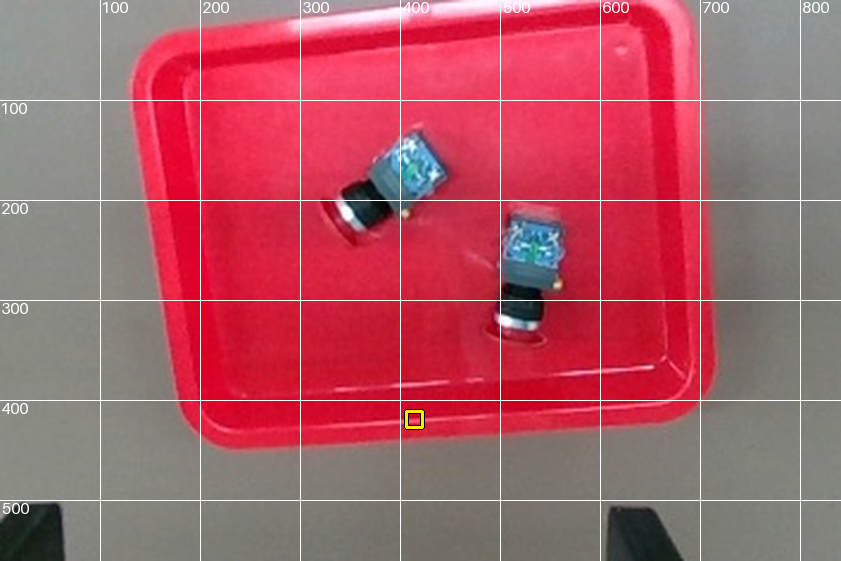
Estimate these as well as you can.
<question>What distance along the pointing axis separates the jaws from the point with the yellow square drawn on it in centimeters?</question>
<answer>39.9cm</answer>
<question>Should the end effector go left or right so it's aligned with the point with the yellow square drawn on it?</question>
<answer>right</answer>
